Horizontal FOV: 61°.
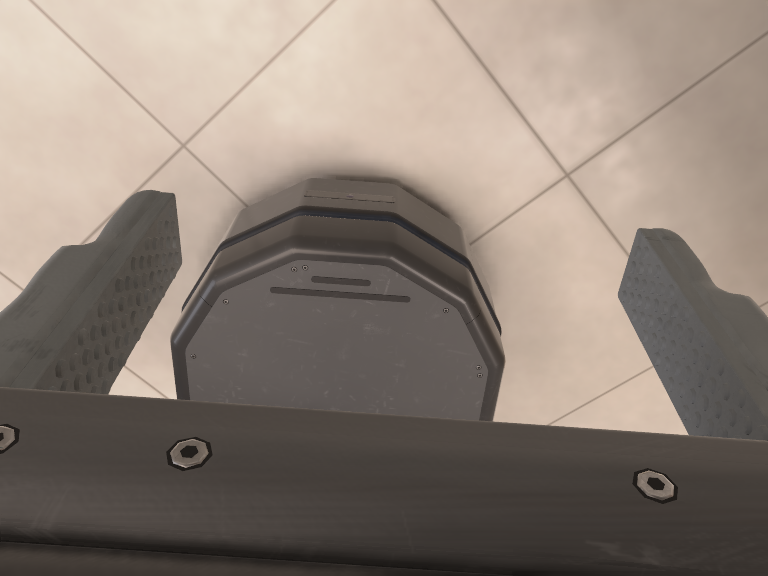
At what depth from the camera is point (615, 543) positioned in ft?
0.212

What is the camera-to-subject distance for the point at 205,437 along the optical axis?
0.073m

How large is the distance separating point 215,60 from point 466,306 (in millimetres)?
537

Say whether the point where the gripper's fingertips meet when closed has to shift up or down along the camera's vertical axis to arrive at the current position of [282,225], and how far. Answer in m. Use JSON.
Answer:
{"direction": "up", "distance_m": 0.079}

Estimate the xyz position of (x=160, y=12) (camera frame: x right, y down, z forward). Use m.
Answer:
(-0.331, -0.408, 0.975)

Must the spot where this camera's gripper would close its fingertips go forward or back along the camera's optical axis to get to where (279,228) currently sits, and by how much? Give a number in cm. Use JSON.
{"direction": "forward", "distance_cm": 77.7}

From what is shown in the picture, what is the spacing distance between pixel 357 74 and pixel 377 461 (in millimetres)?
1007

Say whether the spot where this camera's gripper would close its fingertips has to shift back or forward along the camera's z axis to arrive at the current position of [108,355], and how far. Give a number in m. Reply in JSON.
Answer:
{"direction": "back", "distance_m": 0.040}

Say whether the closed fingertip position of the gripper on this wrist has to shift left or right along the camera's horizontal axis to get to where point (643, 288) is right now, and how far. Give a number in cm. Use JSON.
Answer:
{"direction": "right", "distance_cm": 5.5}

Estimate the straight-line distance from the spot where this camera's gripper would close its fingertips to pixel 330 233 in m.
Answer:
0.749

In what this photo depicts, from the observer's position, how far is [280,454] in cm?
7.1

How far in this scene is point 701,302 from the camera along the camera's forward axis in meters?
0.131

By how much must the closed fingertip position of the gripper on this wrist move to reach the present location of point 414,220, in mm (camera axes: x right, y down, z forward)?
(41, -92, 839)

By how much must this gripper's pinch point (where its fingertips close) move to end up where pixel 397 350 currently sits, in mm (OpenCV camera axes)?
(15, 103, 806)

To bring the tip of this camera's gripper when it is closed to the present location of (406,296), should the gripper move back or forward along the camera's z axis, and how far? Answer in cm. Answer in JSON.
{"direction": "forward", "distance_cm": 75.7}

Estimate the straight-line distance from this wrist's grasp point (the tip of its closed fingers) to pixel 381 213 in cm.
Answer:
80.6

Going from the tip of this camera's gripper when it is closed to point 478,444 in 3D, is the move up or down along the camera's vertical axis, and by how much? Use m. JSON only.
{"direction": "down", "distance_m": 0.028}

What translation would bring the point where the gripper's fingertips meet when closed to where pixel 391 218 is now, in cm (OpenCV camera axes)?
(0.6, -9.1, 79.7)

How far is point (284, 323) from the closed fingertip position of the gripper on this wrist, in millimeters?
801

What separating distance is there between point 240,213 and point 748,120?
827mm
